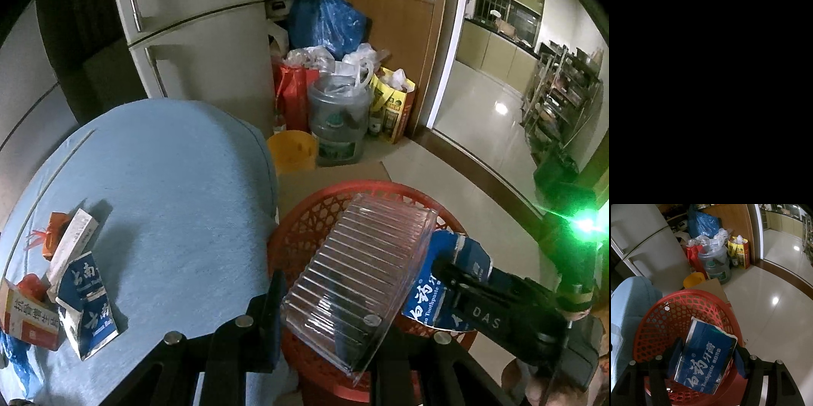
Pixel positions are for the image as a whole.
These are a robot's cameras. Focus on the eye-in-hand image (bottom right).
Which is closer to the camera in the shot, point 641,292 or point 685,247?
point 641,292

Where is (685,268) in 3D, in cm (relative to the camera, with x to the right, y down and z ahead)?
(-27.8, -39.3, 95.5)

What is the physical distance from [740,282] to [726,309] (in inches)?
33.41

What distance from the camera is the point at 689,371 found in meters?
0.086

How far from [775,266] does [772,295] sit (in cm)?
50.4

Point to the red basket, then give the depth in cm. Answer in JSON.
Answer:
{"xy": [665, 303], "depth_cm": 22.5}

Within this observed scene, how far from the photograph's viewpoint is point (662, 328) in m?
0.235

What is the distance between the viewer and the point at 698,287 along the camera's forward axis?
0.389m

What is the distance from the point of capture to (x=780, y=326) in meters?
0.592

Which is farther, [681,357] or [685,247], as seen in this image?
[685,247]

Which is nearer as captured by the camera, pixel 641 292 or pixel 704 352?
pixel 704 352

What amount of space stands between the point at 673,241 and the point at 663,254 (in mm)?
163

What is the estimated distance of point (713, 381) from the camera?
8.2 centimetres

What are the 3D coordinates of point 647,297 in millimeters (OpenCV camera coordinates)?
(-204, -30, 255)

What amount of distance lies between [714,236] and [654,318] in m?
1.074

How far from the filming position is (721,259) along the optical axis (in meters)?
0.754

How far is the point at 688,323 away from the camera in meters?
0.267

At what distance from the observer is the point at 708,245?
83.9 cm

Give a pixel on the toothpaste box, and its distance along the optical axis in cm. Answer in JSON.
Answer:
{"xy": [706, 361], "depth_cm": 9.1}
